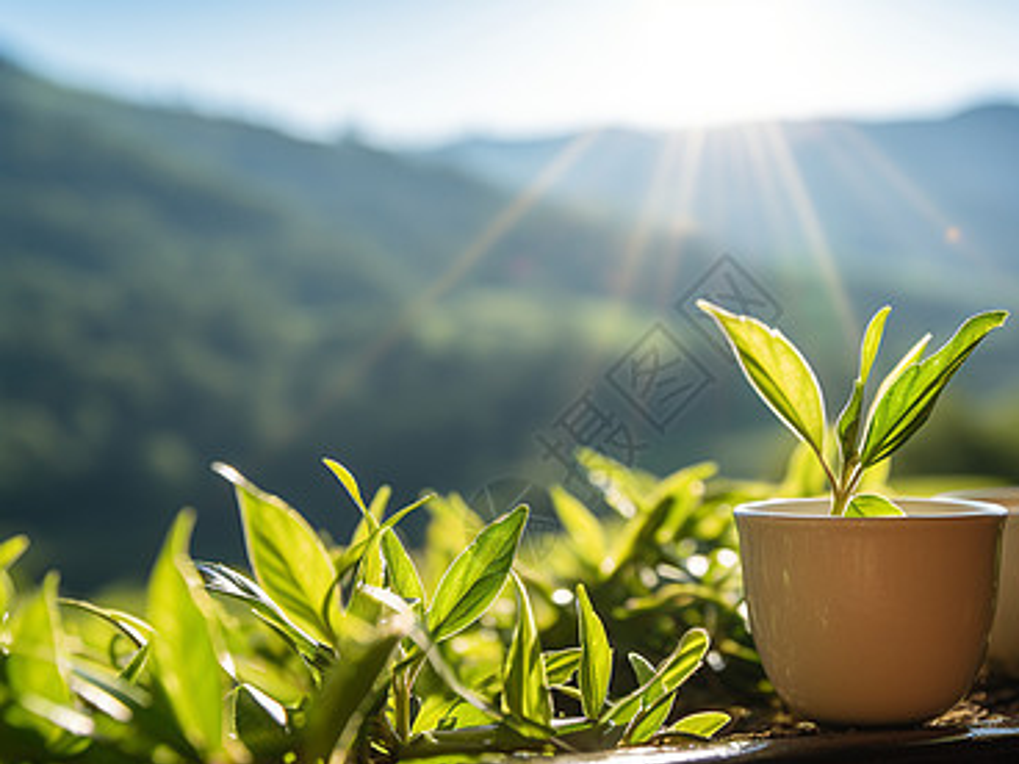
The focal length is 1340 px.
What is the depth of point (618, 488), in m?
0.506
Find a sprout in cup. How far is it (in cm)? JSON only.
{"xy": [854, 419], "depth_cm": 37.7}
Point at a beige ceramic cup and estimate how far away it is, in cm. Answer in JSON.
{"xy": [870, 604], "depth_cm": 36.5}
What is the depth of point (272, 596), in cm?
33.7
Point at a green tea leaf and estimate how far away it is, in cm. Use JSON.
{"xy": [186, 643], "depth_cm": 28.6}
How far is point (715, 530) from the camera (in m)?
0.511
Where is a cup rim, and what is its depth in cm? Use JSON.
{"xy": [904, 502], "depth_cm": 41.5}
